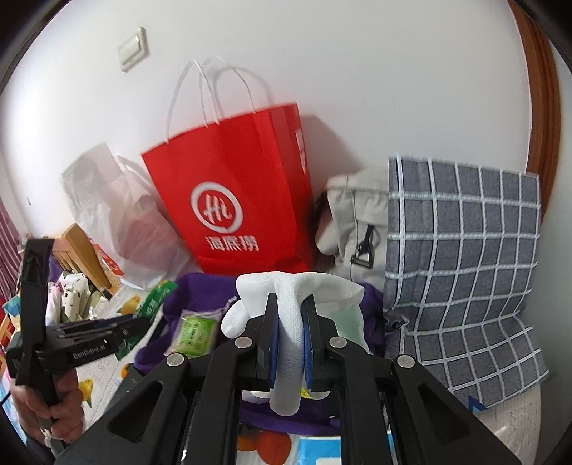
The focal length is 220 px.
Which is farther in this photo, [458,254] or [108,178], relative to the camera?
[108,178]

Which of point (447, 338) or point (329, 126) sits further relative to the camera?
point (329, 126)

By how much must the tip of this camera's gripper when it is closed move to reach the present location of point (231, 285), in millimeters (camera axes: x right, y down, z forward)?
(-103, 36, 233)

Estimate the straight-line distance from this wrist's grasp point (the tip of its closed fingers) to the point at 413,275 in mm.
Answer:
158

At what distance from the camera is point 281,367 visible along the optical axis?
0.085 m

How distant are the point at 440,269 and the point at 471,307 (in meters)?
0.091

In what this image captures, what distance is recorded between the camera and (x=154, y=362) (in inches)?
10.35

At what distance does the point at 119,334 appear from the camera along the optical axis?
145mm

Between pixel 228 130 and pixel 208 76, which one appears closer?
pixel 228 130

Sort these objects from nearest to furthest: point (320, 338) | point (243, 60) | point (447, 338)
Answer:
point (320, 338), point (447, 338), point (243, 60)

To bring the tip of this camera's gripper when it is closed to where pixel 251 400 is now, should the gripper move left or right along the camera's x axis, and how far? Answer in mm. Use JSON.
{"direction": "left", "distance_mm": 46}

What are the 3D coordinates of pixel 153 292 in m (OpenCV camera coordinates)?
(-0.163, 0.058, 0.220)

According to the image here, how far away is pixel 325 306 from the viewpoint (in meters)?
0.126

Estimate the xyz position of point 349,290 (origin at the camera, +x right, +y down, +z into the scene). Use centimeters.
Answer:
(3.6, 2.9, 13.0)

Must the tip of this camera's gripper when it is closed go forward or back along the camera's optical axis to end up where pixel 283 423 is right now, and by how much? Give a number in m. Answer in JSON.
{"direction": "forward", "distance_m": 0.045}

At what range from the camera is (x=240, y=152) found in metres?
0.246

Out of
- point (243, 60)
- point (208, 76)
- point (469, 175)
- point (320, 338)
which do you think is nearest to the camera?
point (320, 338)

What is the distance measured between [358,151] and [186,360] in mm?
363

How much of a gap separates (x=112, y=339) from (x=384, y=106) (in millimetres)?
444

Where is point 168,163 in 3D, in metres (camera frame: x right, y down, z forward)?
(-0.181, -0.117, 0.273)

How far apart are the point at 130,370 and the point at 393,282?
36.7 centimetres

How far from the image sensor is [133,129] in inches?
14.24

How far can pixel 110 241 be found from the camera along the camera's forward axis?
294mm

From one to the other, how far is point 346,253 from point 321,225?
0.062m

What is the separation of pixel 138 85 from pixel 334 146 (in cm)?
43.8

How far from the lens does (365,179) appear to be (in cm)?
25.6

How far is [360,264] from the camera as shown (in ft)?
0.982
